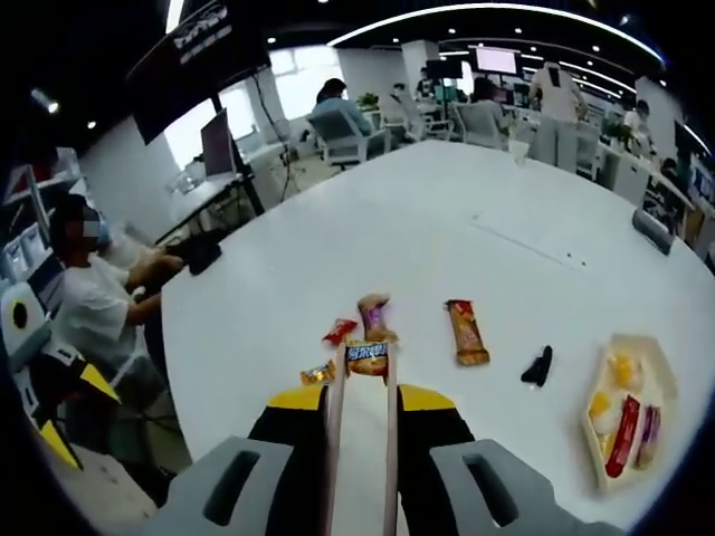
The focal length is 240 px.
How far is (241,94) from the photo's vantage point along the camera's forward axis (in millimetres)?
2999

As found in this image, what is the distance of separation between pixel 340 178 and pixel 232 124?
165.92 inches

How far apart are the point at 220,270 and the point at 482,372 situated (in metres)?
0.50

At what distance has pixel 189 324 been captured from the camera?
346 mm

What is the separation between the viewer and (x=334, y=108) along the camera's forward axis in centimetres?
145.4

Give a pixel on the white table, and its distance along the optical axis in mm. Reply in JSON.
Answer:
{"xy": [447, 235], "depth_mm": 384}

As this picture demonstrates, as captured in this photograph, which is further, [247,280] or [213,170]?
[213,170]

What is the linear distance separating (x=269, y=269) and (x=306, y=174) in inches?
130.12

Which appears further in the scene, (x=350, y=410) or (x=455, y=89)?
(x=455, y=89)

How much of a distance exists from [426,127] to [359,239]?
6.933 feet

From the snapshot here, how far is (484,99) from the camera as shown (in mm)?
1393

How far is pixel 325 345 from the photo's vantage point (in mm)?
273

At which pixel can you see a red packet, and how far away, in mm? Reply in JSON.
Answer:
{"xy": [339, 331], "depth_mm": 267}

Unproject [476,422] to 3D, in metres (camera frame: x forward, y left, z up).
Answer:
(0.173, -0.109, -0.138)

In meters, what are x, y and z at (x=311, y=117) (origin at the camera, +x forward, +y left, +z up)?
(1.585, 0.405, 1.295)

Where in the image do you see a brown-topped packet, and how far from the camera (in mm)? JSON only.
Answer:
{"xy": [375, 313], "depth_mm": 264}

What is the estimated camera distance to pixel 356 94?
4114 millimetres

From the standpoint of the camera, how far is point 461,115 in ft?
5.12

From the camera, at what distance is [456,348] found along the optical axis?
23.7 centimetres

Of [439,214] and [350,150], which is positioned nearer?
[439,214]

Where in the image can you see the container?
[626, 415]

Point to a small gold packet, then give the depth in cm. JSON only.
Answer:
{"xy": [318, 374], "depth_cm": 23.8}

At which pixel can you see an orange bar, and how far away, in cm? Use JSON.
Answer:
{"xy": [468, 332], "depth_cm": 23.3}
